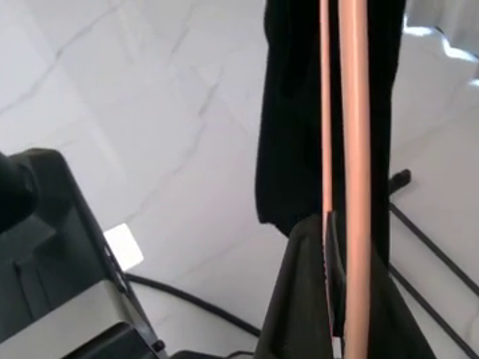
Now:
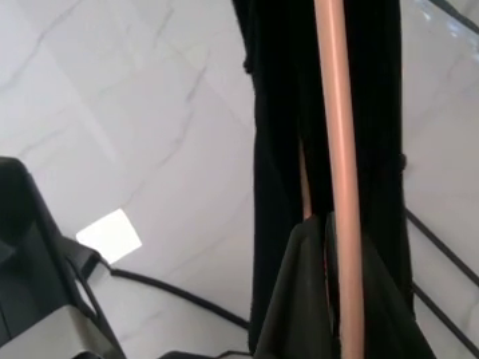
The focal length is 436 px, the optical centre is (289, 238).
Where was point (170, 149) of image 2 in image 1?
[182, 160]
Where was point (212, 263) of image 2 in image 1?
[220, 269]
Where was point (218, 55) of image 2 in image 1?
[230, 73]
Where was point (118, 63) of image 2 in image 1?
[134, 78]
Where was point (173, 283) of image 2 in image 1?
[182, 288]
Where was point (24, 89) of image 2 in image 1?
[43, 100]
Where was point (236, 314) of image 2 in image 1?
[243, 319]
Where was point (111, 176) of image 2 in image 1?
[124, 184]
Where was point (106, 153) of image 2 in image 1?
[120, 162]
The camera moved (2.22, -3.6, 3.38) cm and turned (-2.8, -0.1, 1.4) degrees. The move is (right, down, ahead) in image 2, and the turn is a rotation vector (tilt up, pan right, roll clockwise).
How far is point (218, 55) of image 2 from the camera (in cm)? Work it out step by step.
In image 1: (230, 73)
Lens distortion: small
With the camera's turn undone = (230, 73) rotated by (2.8, 0.1, -1.4) degrees = (225, 50)
Parallax in x = 225 - 218 = 7 px, too small to triangulate
Depth by eye ≈ 158.8 cm
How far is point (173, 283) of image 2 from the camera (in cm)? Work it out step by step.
In image 1: (182, 288)
Lens distortion: small
With the camera's turn undone = (182, 288) rotated by (2.8, 0.1, -1.4) degrees = (184, 269)
Parallax in y = 269 - 283 = -14 px
Pixels from centre = 269 - 238 = 31 px
Depth = (focal length · move down - pixels from centre · move ahead) / parallax = (436 · (-3.6) - 31 · 3.38) / (-14) = (-1569.6 - 104.78) / (-14) = -1674.38 / (-14) = 119.6 cm
